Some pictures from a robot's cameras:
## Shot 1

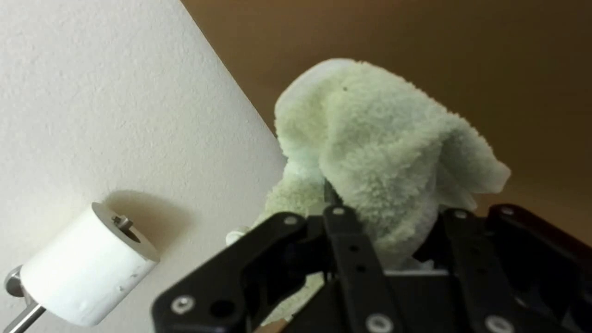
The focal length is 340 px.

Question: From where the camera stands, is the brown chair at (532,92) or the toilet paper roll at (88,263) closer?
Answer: The brown chair

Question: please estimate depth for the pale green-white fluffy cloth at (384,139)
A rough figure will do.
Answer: 13 cm

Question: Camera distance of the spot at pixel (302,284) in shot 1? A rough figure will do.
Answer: 13 cm

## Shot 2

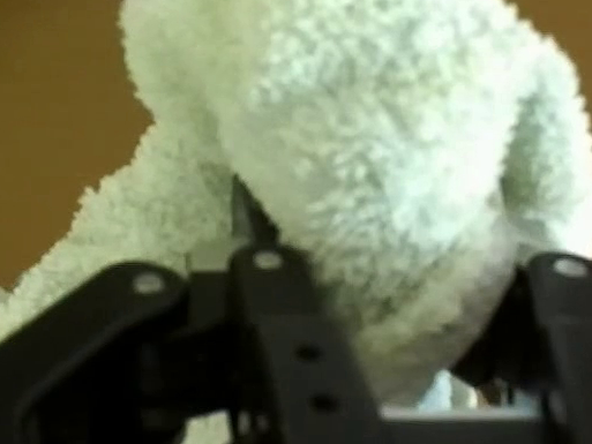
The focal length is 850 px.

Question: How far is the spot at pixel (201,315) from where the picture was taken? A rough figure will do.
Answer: 12 cm

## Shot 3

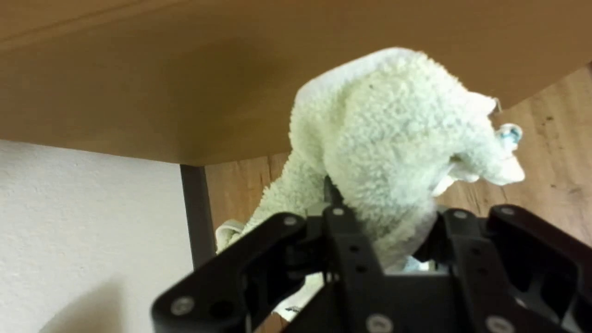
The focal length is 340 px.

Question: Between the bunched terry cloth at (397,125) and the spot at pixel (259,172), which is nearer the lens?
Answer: The bunched terry cloth at (397,125)

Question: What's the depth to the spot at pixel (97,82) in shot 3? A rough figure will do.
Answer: 27 cm

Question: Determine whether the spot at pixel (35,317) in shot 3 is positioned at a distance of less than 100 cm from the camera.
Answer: Yes

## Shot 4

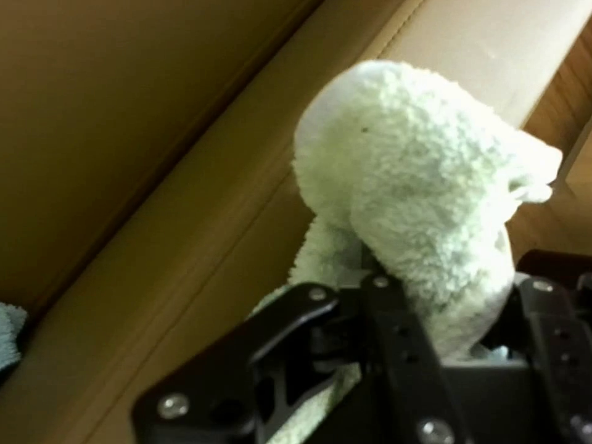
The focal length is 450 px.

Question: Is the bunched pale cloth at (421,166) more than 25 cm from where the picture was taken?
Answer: No

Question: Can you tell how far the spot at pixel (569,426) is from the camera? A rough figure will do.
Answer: 7 cm

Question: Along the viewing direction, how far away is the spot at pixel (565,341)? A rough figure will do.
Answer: 9 cm

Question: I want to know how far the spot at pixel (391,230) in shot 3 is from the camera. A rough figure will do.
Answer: 13 cm

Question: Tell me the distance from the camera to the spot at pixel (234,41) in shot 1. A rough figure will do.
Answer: 40 cm

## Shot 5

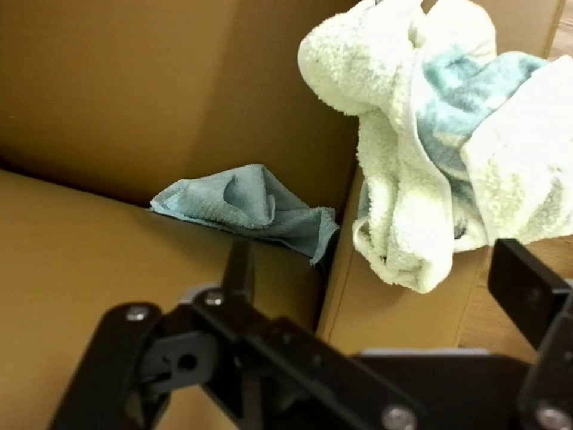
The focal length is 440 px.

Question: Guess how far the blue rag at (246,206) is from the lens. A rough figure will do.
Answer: 54 cm

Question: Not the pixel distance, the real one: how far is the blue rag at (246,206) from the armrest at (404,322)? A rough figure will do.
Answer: 28 cm

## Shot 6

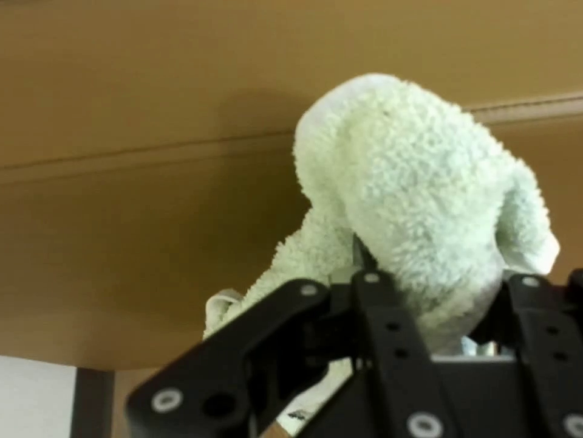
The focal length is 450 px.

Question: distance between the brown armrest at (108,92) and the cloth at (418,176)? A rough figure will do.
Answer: 14 cm

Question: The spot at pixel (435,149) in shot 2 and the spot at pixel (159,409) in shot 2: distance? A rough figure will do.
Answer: 6 cm

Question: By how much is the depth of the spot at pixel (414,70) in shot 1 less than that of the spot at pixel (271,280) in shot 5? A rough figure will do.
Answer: 19 cm

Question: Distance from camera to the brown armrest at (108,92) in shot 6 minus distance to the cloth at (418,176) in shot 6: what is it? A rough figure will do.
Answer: 7 cm

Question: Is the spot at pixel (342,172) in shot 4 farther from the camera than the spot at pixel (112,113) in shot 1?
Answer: No

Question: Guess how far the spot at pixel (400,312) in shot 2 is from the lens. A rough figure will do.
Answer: 14 cm

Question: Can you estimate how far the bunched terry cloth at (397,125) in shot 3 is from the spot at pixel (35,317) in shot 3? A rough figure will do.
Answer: 50 cm

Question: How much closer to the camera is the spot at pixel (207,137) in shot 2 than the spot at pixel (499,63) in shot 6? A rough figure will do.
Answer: 3 cm

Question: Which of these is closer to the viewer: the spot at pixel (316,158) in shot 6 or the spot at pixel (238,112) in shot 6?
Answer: The spot at pixel (316,158) in shot 6

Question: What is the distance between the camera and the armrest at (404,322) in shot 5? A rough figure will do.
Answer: 31 cm

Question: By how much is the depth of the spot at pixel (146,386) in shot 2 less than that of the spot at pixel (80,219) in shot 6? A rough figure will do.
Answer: 10 cm

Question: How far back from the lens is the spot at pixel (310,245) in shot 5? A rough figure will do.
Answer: 55 cm

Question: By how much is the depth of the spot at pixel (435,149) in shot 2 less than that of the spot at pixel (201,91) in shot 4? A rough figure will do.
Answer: 27 cm

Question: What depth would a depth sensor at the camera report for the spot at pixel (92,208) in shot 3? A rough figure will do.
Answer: 50 cm

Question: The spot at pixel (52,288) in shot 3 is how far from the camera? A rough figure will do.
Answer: 44 cm

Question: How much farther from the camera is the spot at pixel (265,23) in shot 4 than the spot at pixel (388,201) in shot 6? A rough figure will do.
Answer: 29 cm

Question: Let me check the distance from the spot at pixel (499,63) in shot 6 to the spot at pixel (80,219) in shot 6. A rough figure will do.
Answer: 20 cm

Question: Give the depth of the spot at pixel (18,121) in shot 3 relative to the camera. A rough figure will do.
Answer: 31 cm

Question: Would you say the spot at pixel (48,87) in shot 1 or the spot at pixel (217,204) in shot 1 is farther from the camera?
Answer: The spot at pixel (217,204) in shot 1

